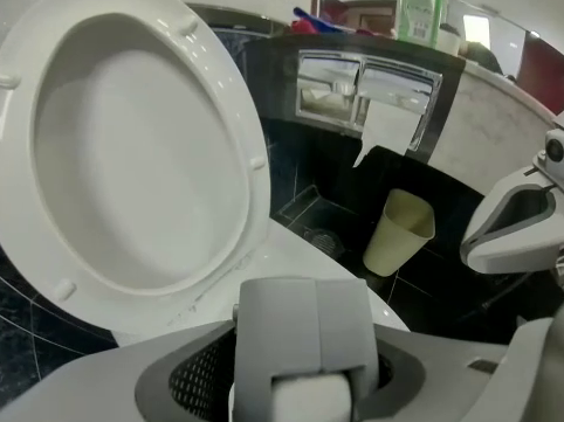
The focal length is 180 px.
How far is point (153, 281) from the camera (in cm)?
19.3
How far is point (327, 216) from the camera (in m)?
1.018
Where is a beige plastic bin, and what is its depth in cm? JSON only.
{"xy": [406, 242], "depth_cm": 53.8}
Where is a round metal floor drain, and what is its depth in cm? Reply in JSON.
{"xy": [323, 240], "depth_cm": 89.8}
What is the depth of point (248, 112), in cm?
22.1
